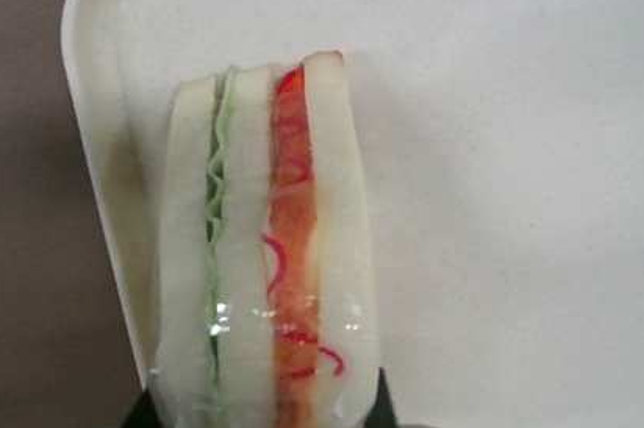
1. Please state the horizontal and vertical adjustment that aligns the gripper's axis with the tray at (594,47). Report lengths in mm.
right 87 mm and up 94 mm
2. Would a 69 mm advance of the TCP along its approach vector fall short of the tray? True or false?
false
